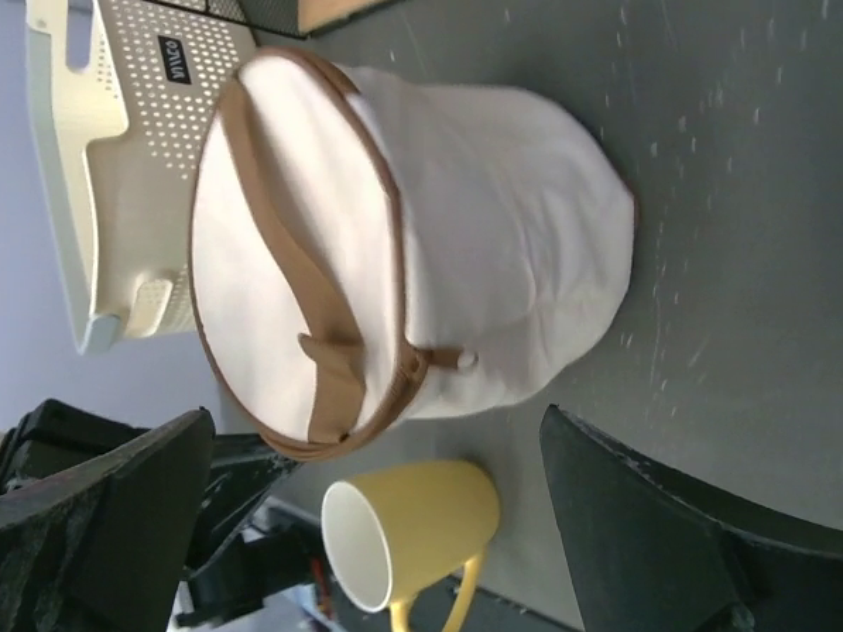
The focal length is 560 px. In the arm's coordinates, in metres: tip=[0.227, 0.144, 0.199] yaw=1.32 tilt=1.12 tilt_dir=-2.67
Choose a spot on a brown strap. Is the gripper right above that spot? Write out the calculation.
Brown strap: at (332, 344)
Spot straight below the gripper: (697, 356)
Offset right in the picture ≈ -0.053 m
Offset up in the picture ≈ 0.012 m
Picture right, in the arm's axes = (cos(yaw), sin(yaw)) = (cos(1.32), sin(1.32)) = (0.248, 0.969)
Picture up, in the arm's axes = (-sin(yaw), cos(yaw)) = (-0.969, 0.248)
Move = offset right × picture right + offset up × picture up = -0.053 × (0.248, 0.969) + 0.012 × (-0.969, 0.248) = (-0.025, -0.048) m
Goal = tip + move = (0.227, 0.144) + (-0.025, -0.048) = (0.202, 0.096) m
Length of the move = √((-0.025)² + (-0.048)²) = 0.054 m
Lined up (within 0.02 m)? 0.054 ≥ 0.02, so no
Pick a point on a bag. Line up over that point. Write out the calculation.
Bag: at (411, 250)
Spot straight below the gripper: (697, 356)
Offset right in the picture ≈ -0.022 m
Offset up in the picture ≈ 0.045 m
Picture right, in the arm's axes = (cos(yaw), sin(yaw)) = (cos(1.32), sin(1.32)) = (0.248, 0.969)
Picture up, in the arm's axes = (-sin(yaw), cos(yaw)) = (-0.969, 0.248)
Move = offset right × picture right + offset up × picture up = -0.022 × (0.248, 0.969) + 0.045 × (-0.969, 0.248) = (-0.049, -0.010) m
Goal = tip + move = (0.227, 0.144) + (-0.049, -0.010) = (0.178, 0.134) m
Length of the move = √((-0.049)² + (-0.010)²) = 0.050 m
Lined up already (within 0.02 m)? 0.050 ≥ 0.02, so no
